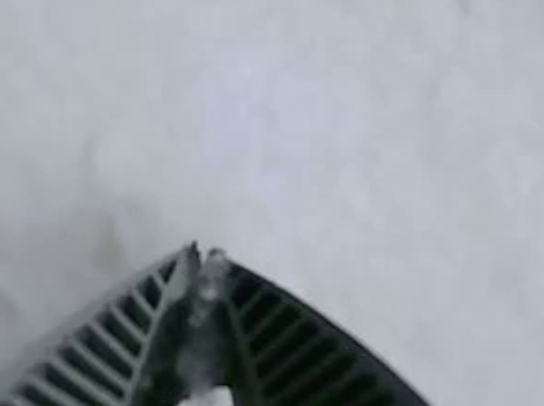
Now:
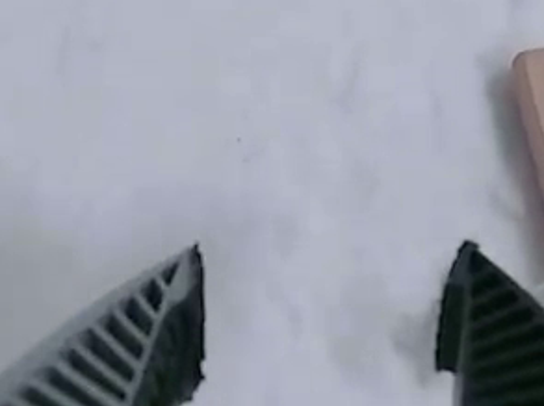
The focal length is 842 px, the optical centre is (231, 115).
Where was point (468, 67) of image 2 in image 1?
out of view
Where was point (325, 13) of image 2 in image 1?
out of view
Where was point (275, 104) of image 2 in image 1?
out of view
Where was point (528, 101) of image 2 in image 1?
out of view
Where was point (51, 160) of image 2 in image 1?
out of view
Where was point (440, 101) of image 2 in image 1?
out of view
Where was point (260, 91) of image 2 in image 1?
out of view
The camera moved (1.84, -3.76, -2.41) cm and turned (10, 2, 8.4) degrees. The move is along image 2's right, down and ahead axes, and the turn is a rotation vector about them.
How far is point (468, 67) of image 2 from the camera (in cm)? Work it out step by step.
Same point in image 1: out of view, so can't triangulate
Estimated depth ≈ 17.7 cm
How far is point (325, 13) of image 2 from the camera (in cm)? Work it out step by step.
Same point in image 1: out of view, so can't triangulate
Estimated depth ≈ 18.1 cm
